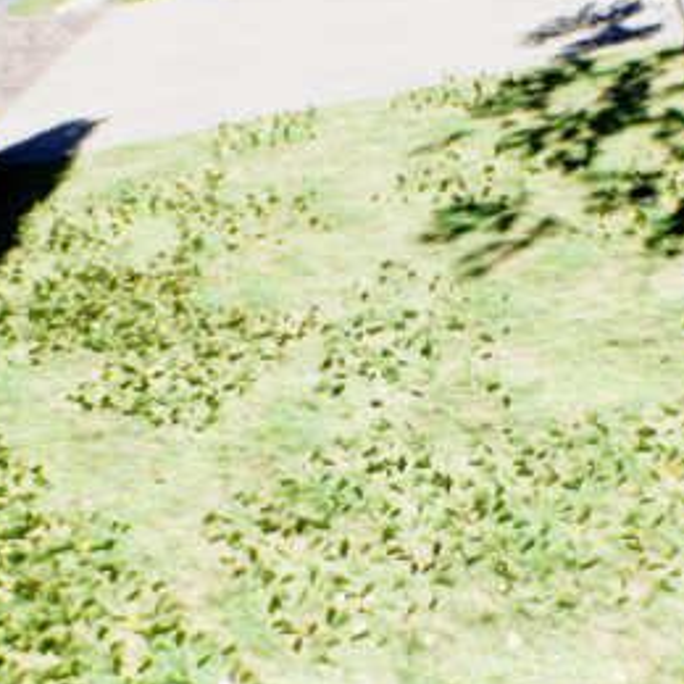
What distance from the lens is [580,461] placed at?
16.1 ft

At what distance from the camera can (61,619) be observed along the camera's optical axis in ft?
15.8

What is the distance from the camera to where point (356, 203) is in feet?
28.7

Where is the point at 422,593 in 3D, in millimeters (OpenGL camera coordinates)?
(437, -1349, -4378)

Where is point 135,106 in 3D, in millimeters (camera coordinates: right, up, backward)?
(-3029, 3479, -13366)

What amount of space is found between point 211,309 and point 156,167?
4.04m

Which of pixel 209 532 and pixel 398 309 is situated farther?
pixel 398 309

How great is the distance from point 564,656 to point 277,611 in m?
1.56

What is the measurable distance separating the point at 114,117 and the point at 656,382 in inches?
397

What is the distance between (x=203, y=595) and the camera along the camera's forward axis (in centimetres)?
475

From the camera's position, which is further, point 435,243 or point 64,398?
point 435,243

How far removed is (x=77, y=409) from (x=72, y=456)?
596 millimetres

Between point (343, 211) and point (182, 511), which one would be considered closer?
point (182, 511)

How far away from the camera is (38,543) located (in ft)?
17.6

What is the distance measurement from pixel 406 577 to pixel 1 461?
3.36 metres

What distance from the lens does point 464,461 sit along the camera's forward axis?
16.9 feet

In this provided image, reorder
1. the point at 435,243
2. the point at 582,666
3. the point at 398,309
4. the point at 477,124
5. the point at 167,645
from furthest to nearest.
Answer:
the point at 477,124 → the point at 435,243 → the point at 398,309 → the point at 167,645 → the point at 582,666

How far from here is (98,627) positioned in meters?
4.74

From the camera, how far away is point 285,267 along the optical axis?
7910 mm

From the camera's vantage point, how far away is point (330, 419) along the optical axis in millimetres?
5835

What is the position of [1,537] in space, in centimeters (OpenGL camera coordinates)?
(-214, -127, -554)

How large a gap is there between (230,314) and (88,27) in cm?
1425

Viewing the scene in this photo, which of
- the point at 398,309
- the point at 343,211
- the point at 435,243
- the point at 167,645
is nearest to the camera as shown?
the point at 167,645
